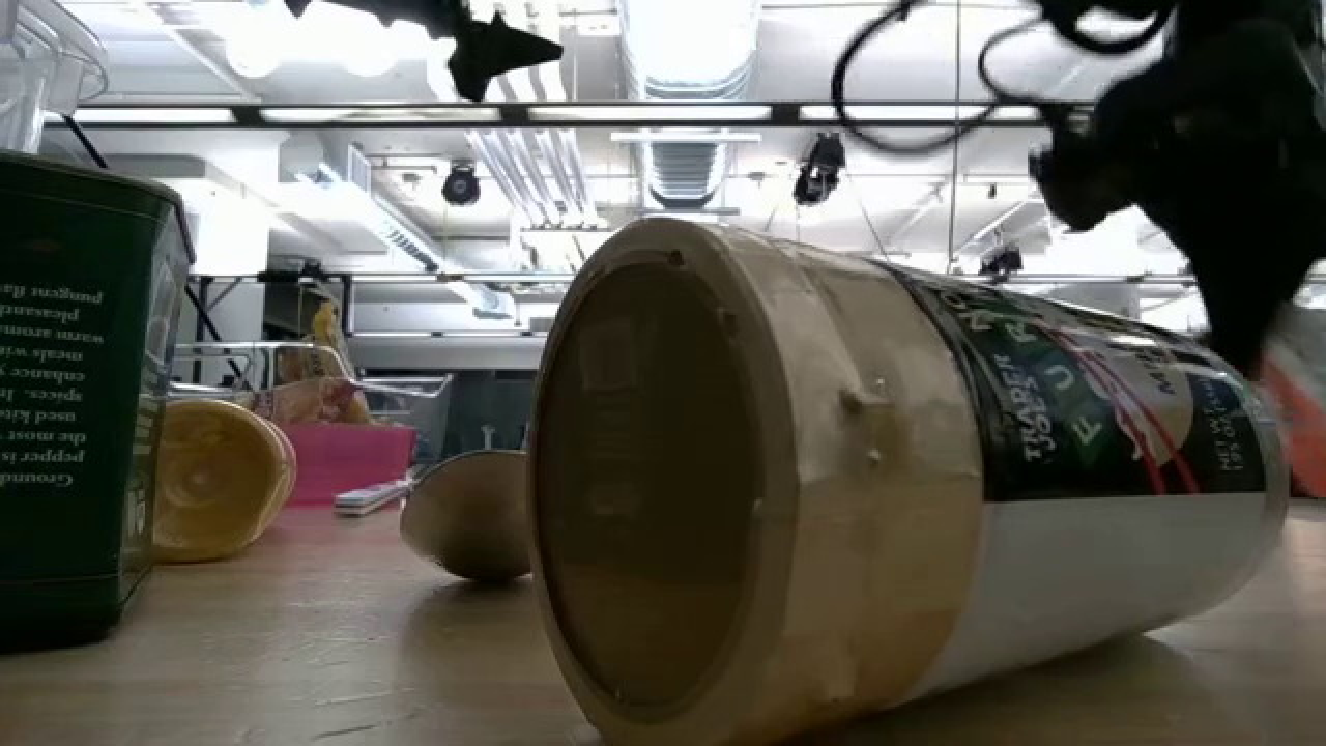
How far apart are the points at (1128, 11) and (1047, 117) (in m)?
0.052
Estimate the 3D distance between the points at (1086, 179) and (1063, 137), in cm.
2.5
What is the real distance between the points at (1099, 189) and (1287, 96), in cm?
11.9
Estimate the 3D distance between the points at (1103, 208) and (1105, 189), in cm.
1.8
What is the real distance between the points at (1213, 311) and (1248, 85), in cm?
10.3
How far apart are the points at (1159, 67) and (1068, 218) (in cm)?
12.0
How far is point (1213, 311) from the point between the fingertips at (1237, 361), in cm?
2.4
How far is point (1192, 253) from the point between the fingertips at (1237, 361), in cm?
5.0
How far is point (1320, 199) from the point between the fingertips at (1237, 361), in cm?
7.0
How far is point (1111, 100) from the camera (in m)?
0.265
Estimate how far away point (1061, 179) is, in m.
0.343
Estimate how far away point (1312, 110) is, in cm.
27.1
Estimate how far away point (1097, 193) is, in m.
0.349
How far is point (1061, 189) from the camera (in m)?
0.343
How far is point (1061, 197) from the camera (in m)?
0.350
